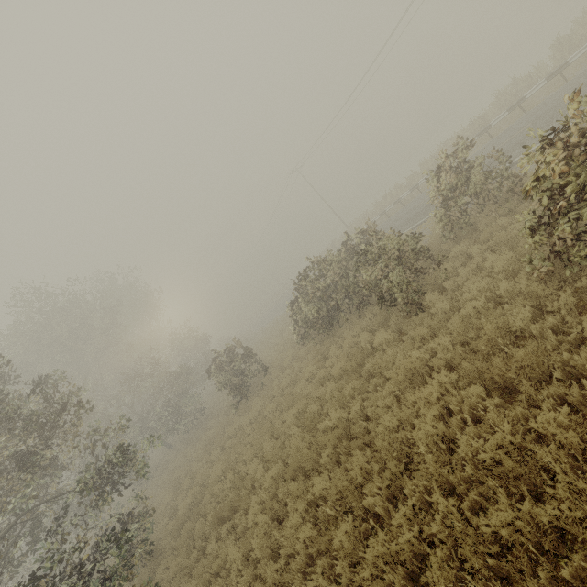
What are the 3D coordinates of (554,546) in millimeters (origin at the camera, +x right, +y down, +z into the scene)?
(2855, 2764, 3211)

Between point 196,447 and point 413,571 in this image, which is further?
point 196,447

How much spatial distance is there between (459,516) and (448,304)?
18.0 feet

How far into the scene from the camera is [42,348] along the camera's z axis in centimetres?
2123

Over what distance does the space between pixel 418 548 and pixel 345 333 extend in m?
8.97

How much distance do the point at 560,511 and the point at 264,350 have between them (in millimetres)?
23359

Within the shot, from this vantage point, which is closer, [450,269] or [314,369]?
[450,269]

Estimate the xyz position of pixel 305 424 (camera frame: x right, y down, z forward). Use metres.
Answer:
(0.37, 3.96, 8.88)

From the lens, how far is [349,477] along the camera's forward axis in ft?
19.0

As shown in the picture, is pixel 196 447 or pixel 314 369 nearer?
pixel 314 369

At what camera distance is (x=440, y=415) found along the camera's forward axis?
5.83 m

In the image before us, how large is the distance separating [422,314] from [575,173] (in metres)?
5.27

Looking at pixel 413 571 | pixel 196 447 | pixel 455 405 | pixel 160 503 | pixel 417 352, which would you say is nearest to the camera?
pixel 413 571

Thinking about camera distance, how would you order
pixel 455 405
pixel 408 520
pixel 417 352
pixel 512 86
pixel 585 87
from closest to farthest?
1. pixel 408 520
2. pixel 455 405
3. pixel 417 352
4. pixel 585 87
5. pixel 512 86

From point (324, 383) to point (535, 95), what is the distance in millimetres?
22154

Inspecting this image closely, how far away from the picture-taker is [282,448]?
10.0m

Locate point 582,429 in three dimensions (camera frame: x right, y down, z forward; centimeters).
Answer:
(357, 168, 362)

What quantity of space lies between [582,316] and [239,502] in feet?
31.6

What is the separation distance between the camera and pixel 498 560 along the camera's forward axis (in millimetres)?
3635

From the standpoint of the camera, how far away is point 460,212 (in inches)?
413

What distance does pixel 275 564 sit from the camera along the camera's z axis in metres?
5.85

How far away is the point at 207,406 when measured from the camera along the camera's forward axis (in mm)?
27375
